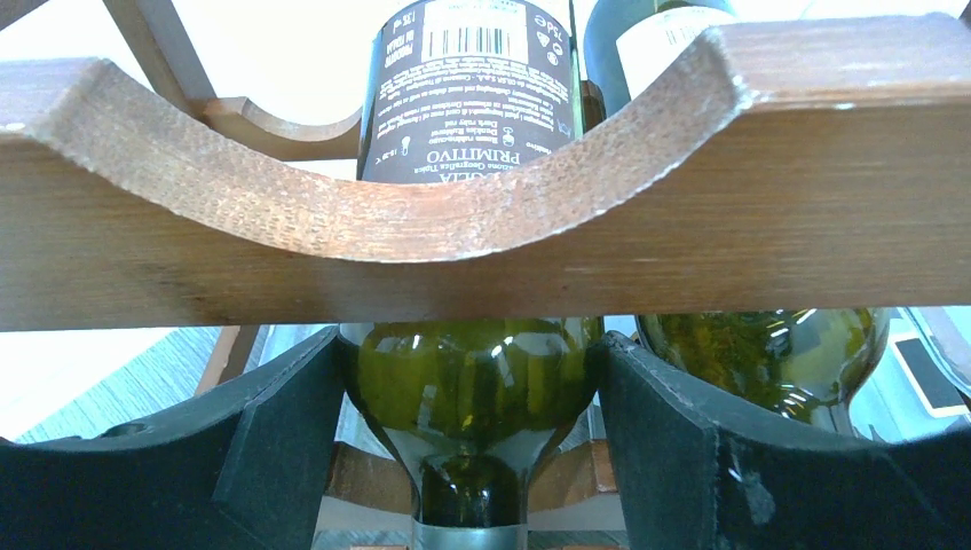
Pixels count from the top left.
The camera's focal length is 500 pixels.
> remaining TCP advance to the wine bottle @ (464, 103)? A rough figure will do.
0.03 m
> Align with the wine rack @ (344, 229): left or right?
Left
